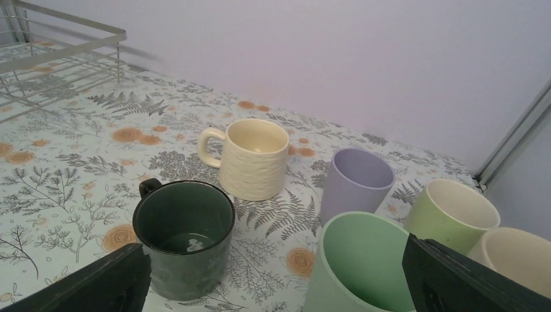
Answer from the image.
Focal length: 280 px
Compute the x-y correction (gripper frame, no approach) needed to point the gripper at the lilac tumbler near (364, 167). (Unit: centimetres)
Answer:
To center the lilac tumbler near (364, 167) on the tool axis, the gripper moves 10.7 cm to the right and 9.8 cm down.
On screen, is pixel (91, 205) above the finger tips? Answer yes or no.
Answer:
Yes.
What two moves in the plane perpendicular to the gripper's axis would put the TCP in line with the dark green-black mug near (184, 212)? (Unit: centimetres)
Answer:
The alignment correction needed for the dark green-black mug near (184, 212) in the gripper's own frame is 10.9 cm to the left and 11.5 cm down.
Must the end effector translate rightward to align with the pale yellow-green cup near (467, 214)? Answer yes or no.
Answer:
yes
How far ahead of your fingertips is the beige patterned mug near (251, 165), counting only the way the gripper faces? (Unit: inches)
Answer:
Still 10.0 in.
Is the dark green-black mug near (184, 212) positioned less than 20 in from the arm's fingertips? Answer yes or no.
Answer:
yes
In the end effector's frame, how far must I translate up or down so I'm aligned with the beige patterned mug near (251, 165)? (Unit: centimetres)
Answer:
The up/down offset of the beige patterned mug near (251, 165) from the tool axis, in the gripper's own frame, is 9.3 cm down.
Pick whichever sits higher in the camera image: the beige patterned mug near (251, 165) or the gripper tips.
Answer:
The beige patterned mug near (251, 165) is higher in the camera image.
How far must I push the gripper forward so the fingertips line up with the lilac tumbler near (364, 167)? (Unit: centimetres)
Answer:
26.2 cm more.
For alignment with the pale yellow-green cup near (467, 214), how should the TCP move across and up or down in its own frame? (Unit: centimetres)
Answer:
You'd move 23.4 cm to the right and 14.3 cm down.
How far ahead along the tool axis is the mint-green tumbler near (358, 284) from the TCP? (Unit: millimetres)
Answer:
118 mm along the approach axis.
